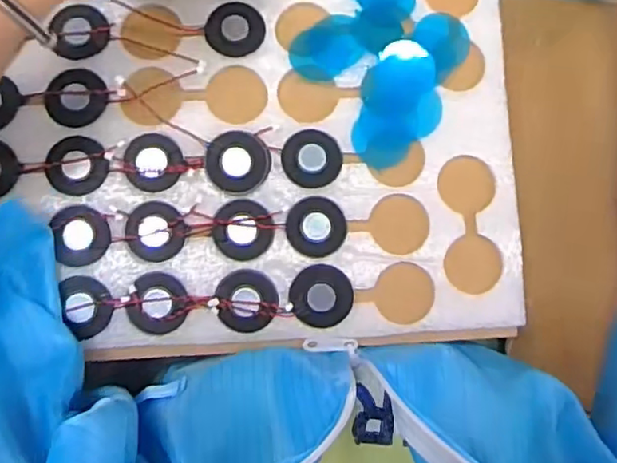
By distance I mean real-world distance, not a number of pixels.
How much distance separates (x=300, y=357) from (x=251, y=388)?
2.9 cm

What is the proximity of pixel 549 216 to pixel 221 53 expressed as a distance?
27.8cm

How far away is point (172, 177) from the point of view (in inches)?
13.54

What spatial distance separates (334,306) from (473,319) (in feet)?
0.266

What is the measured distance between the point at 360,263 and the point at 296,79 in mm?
113

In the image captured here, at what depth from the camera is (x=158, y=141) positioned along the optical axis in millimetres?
347

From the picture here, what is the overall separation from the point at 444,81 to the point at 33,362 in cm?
26.9

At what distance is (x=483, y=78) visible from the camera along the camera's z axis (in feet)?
1.187

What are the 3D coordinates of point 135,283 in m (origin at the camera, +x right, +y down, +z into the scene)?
(-0.095, 0.029, 0.336)

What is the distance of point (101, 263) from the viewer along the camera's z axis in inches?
13.28

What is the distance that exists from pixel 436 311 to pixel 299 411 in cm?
10.5

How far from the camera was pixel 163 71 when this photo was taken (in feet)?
1.148

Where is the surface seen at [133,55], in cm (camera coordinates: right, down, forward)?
(-10.0, -10.1, 35.0)

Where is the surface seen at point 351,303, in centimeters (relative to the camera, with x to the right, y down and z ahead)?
(2.4, 4.0, 34.0)

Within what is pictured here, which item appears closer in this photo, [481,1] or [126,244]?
[126,244]

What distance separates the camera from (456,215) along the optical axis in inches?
13.88

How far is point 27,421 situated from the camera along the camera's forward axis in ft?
0.879

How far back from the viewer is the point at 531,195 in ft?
1.556

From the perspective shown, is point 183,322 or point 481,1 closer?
point 183,322

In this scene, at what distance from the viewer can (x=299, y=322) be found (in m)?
0.339
